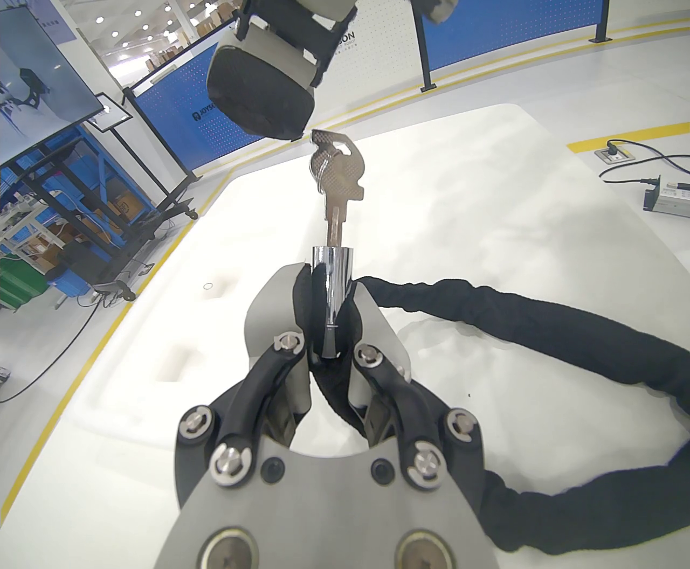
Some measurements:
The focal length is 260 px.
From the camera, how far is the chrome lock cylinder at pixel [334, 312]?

11.1 cm.

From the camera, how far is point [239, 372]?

18.9 cm.

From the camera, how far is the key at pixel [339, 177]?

10.9 cm.

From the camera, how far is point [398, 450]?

6.1 cm.

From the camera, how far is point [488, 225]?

25.6 cm.

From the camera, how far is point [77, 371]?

146.7 cm.

